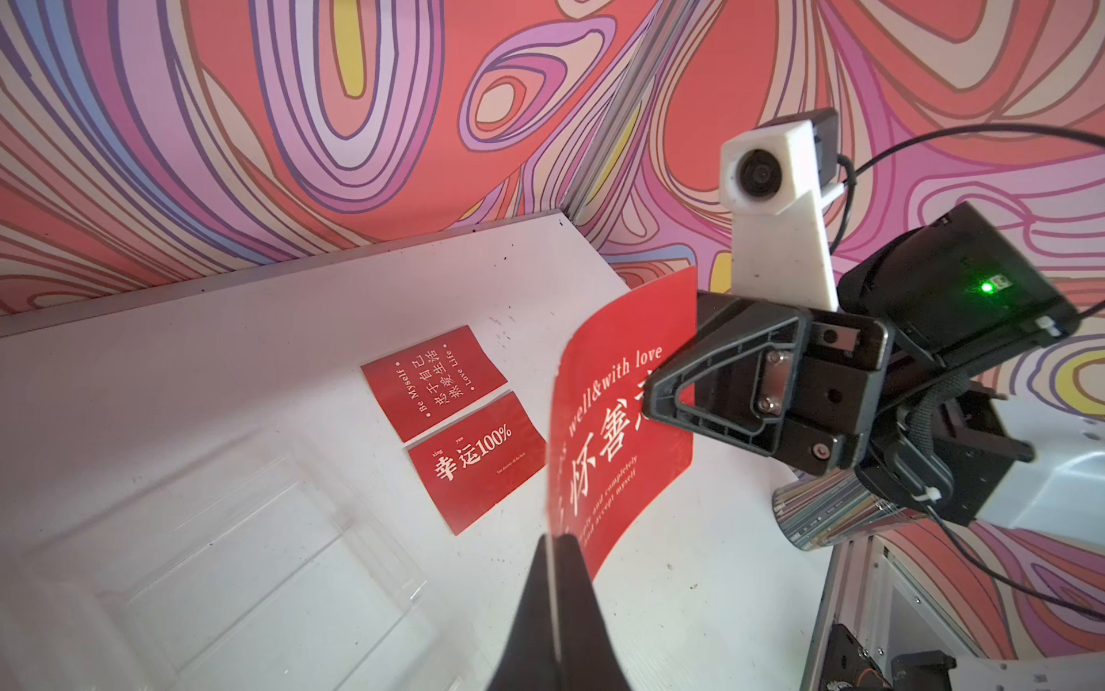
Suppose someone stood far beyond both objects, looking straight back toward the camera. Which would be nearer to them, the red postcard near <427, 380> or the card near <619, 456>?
the red postcard
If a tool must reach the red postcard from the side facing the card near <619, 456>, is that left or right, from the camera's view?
right
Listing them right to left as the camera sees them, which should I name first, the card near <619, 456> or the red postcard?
the card
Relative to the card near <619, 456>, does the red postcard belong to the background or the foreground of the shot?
the background
